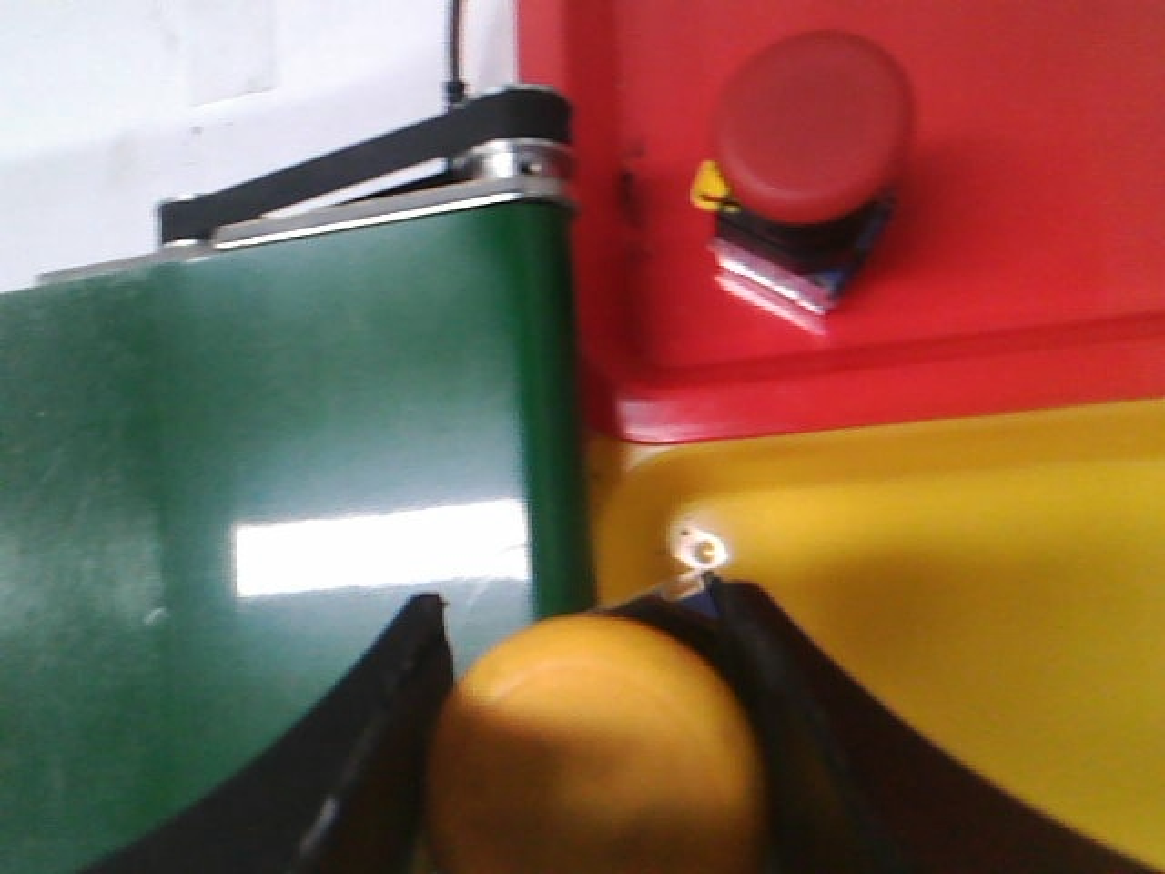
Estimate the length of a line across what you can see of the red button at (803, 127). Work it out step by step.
Physical span ≈ 3.7 cm
Opposite edges: (714, 127), (911, 127)
Apparent span = 911 - 714 = 197 px
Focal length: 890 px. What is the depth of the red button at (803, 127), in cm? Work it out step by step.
Depth = focal length * physical span / apparent span = 890 * 3.7 / 197 = 16.7 cm
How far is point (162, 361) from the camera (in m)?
0.204
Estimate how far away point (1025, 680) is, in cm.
22.2
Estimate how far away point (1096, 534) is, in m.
0.223
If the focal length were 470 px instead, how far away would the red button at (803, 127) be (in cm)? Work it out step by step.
Depth = focal length * physical span / apparent span = 470 * 3.7 / 197 = 8.8 cm
